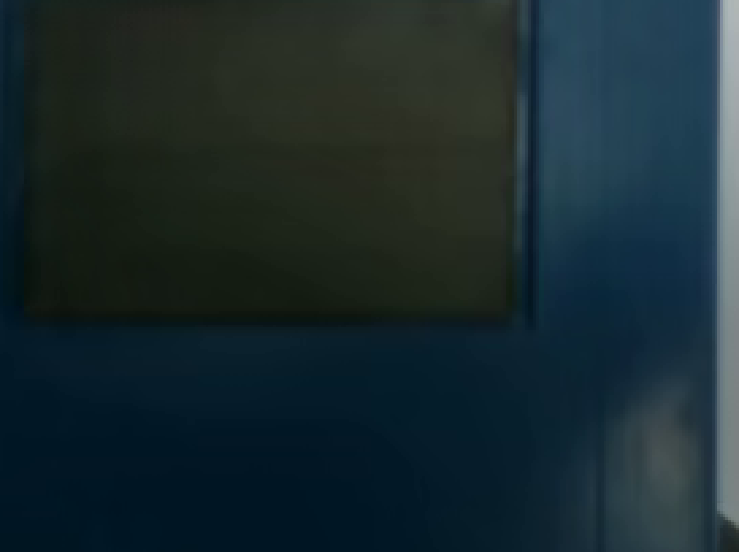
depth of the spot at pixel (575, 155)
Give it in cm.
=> That's 10.1 centimetres.
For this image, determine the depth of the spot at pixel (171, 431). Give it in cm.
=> It's 9.8 centimetres away.
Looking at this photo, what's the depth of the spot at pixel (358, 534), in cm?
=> Close to 9.9 centimetres.
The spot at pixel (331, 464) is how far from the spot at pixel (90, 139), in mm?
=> Somewhere around 24 millimetres.
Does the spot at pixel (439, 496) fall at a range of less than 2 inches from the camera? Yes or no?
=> no
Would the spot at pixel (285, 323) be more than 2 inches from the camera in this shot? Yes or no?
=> yes
